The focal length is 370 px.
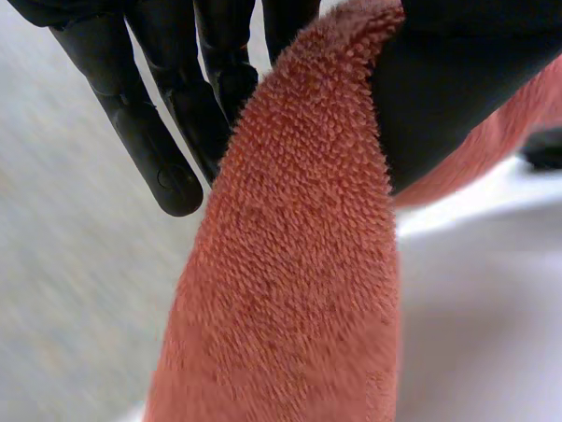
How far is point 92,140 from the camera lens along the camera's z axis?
57.5 centimetres

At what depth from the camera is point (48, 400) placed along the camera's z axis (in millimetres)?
510

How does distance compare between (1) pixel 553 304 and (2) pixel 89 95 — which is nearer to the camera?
(1) pixel 553 304

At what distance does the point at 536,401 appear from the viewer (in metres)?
0.235

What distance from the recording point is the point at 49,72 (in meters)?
0.563

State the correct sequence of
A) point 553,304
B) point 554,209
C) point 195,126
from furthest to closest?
point 554,209 → point 553,304 → point 195,126

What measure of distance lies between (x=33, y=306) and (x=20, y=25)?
16.86 inches

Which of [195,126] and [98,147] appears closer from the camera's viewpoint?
[195,126]

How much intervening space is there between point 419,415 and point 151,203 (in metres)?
0.482

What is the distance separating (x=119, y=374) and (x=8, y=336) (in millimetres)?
160

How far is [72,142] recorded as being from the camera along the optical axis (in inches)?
22.16

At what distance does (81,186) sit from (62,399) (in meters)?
0.310

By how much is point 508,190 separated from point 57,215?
72.3 centimetres

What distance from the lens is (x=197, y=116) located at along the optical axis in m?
0.124

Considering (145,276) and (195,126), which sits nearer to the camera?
(195,126)

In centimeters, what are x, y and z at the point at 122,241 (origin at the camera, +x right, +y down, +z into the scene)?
(-24.9, 4.8, 57.4)

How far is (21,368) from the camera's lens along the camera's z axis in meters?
0.502

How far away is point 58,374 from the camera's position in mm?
518

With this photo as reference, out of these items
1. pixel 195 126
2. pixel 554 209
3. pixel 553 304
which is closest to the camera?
pixel 195 126

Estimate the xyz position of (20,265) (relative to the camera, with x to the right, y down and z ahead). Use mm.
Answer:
(-374, 78, 517)

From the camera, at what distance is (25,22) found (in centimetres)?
56.0

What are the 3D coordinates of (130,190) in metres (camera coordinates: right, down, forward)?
(-0.243, -0.032, 0.587)

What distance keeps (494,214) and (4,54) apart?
0.777 m
